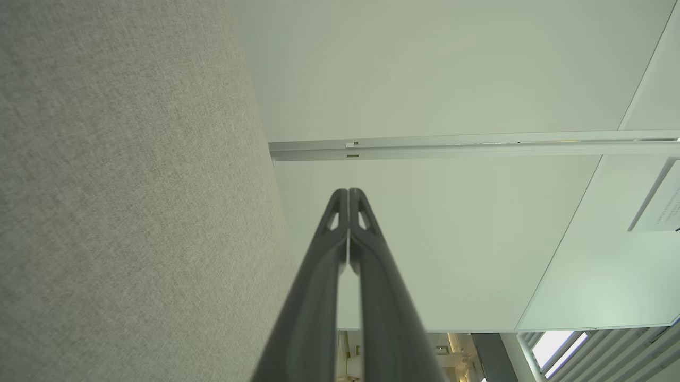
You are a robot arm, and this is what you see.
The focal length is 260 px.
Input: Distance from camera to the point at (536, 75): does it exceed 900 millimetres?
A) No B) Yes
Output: A
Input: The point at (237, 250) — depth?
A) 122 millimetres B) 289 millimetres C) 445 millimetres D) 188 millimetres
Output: B
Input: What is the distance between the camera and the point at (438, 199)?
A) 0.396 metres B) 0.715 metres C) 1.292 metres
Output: B
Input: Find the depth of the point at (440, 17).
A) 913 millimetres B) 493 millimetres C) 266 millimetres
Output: B
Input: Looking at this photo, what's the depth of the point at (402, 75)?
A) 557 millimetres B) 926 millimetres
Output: A
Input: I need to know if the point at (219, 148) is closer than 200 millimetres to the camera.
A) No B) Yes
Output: A
